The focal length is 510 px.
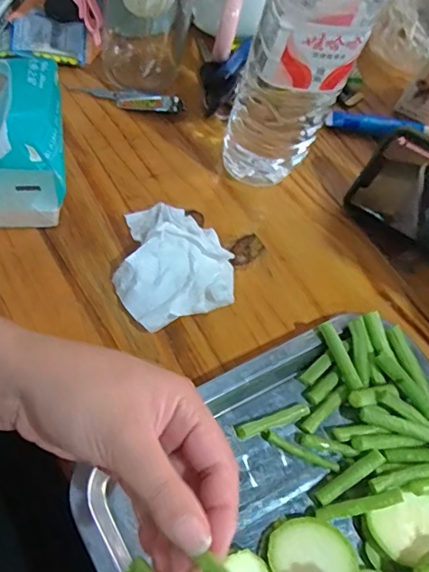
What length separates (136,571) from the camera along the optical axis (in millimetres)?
216

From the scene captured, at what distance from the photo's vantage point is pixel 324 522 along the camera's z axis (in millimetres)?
318

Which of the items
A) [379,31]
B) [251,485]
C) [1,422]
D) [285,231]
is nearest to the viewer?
[1,422]

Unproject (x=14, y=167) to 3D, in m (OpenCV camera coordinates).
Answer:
(-0.139, -0.081, 0.331)

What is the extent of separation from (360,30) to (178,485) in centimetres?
27.4

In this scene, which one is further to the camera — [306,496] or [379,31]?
[379,31]

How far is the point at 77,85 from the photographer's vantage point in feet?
1.535

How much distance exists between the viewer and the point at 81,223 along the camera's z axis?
0.395 meters

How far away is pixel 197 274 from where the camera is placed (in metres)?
0.369

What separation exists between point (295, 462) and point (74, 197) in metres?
0.256

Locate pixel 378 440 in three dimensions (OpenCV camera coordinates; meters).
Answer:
(0.098, 0.100, 0.349)

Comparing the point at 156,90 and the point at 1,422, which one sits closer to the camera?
the point at 1,422

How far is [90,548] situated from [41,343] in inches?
5.15

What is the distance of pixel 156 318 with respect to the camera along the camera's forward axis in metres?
0.355

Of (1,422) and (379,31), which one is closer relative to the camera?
(1,422)

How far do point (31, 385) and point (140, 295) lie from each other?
0.491ft

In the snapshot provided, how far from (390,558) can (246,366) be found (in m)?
0.137

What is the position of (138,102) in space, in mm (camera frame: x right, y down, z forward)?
(-74, -163, 456)

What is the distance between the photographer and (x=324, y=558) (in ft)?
0.997

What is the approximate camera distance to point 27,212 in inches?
14.32

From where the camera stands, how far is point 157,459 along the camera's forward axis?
0.689 ft

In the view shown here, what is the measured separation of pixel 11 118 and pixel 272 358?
247 millimetres

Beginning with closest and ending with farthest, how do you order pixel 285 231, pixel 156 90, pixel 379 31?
pixel 285 231, pixel 156 90, pixel 379 31
